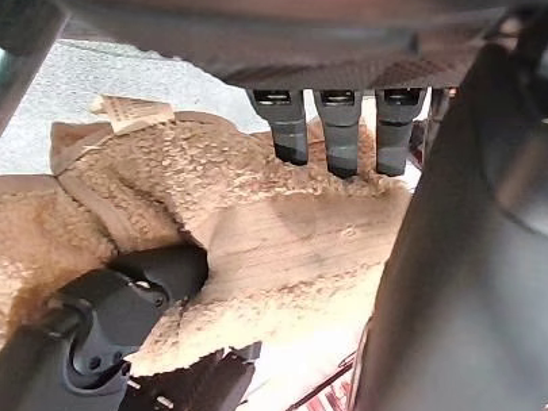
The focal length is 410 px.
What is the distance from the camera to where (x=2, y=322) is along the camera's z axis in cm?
15.1

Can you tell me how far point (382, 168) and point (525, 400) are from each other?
96 mm

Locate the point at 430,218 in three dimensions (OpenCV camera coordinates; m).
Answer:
(0.025, 0.002, 0.061)

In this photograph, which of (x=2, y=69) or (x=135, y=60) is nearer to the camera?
(x=2, y=69)

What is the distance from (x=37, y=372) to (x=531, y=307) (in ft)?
0.405

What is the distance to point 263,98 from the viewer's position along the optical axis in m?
0.126

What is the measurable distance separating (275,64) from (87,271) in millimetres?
109

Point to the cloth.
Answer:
[241, 241]

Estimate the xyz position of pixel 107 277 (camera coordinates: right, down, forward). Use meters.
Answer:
(-0.051, 0.023, 0.141)

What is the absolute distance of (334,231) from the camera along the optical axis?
150mm

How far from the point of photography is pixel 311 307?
0.150 meters

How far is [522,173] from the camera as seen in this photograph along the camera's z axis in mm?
46

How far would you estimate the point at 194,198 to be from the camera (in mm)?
150

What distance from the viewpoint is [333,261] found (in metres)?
0.148

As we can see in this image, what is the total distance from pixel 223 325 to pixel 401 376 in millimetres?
90

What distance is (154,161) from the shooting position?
152 millimetres

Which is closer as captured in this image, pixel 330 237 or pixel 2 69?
pixel 330 237

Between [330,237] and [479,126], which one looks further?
[330,237]
